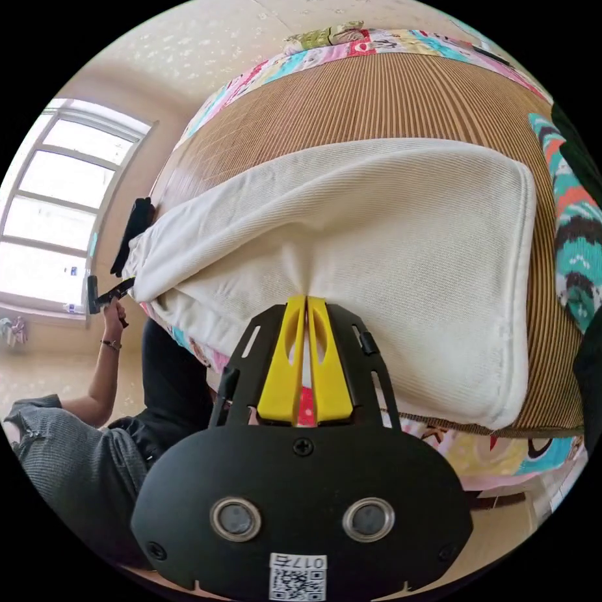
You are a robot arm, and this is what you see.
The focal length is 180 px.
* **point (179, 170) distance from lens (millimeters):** 569
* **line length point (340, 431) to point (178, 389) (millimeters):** 564
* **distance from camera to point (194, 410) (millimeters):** 410
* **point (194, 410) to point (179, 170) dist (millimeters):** 924
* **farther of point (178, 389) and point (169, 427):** point (178, 389)
